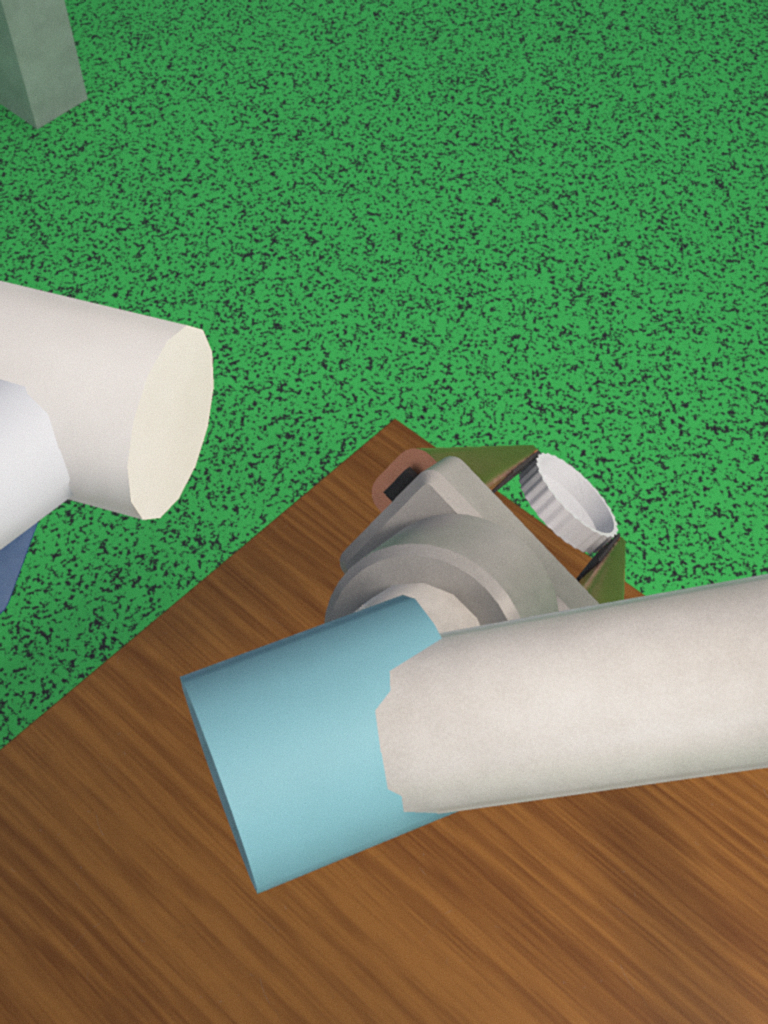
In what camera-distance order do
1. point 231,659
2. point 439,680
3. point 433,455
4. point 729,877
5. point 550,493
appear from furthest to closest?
point 729,877 → point 550,493 → point 433,455 → point 231,659 → point 439,680

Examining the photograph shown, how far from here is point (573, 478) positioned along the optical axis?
0.61m

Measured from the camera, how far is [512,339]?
2313 millimetres

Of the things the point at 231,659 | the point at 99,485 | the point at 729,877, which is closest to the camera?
the point at 231,659

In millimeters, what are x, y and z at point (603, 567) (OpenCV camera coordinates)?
(90, 23, 536)

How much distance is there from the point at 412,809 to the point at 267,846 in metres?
0.04

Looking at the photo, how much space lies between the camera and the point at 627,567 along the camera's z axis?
2.03m

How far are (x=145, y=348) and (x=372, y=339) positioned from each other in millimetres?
1888

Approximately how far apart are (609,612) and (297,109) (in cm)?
253.7

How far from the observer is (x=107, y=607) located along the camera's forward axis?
6.567ft

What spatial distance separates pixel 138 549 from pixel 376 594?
66.74 inches

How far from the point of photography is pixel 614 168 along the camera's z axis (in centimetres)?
257.5

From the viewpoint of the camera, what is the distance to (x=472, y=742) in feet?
1.03

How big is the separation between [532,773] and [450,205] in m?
2.30

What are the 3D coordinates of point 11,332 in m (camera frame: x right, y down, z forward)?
(-0.129, -0.062, 0.453)

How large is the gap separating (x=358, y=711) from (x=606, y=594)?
0.21m

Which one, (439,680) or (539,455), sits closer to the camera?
(439,680)

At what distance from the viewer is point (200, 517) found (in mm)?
2098

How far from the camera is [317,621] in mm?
921

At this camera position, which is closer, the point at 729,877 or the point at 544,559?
the point at 544,559

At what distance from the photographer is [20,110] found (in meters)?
2.67

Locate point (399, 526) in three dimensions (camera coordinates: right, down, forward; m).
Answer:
(0.005, 0.005, 0.454)

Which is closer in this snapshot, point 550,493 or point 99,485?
point 99,485
